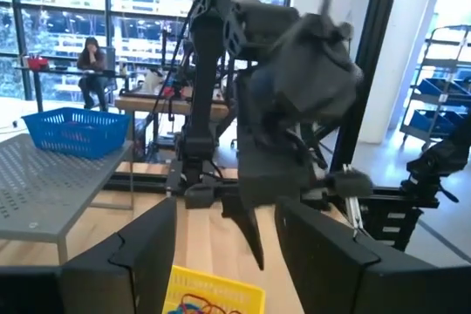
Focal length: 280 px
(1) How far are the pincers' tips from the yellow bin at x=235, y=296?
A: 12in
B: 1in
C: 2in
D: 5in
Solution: A
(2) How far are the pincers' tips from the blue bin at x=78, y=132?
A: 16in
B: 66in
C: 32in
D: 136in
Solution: A
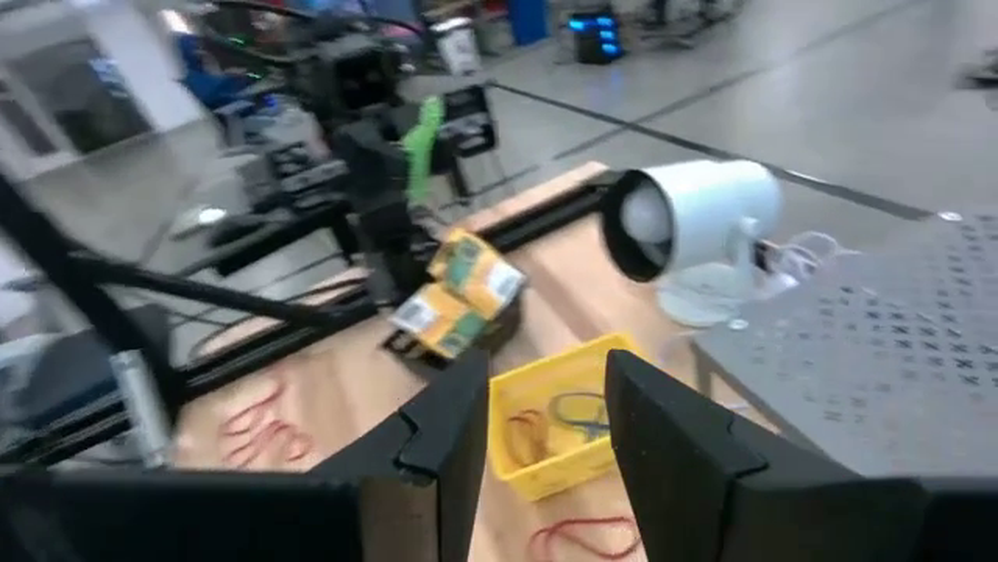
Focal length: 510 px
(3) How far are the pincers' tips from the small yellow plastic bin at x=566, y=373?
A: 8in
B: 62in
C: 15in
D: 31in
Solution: C
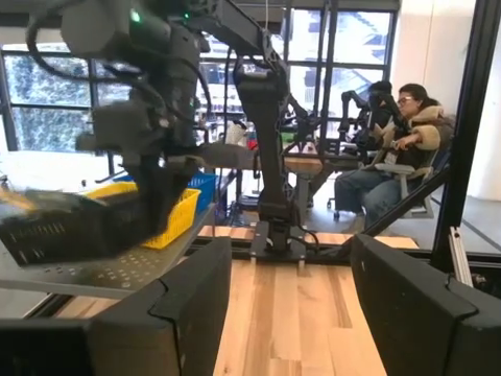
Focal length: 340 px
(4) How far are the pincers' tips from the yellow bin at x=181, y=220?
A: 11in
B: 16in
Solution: B
